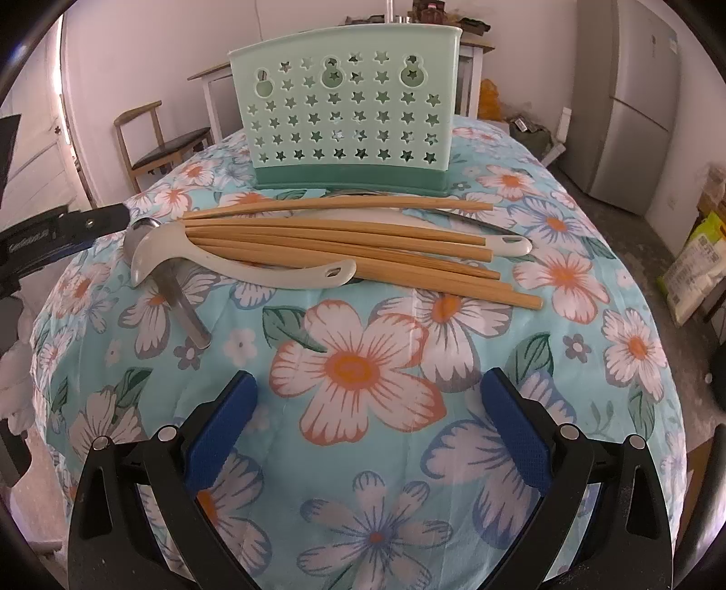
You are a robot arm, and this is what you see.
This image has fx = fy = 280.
Point to a white plastic spoon. If something is missing from the image, reply unknown. (236, 268)
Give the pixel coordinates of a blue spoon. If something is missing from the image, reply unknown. unknown
Tell me the distance from the camera to point (333, 77). 15.1 centimeters
From the camera's point of view, is point (257, 236) or point (243, 435) farther away? point (257, 236)
